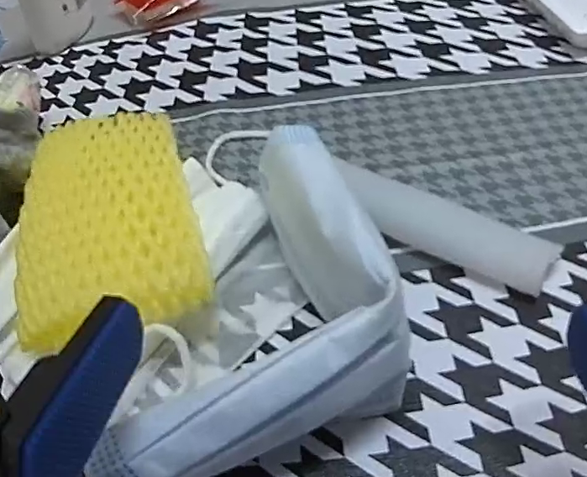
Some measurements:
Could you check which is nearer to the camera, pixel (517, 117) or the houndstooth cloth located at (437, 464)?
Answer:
The closer one is the houndstooth cloth located at (437, 464).
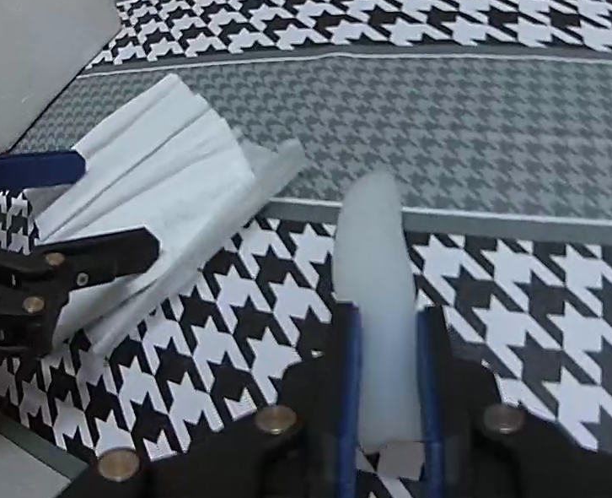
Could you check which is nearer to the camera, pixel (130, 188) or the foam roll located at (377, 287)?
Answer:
The closer one is the foam roll located at (377, 287).
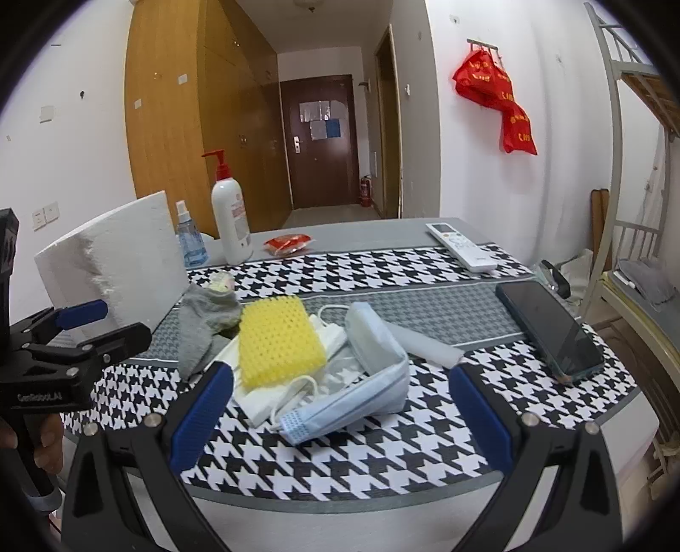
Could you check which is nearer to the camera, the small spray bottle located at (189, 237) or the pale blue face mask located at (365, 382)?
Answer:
The closer one is the pale blue face mask.
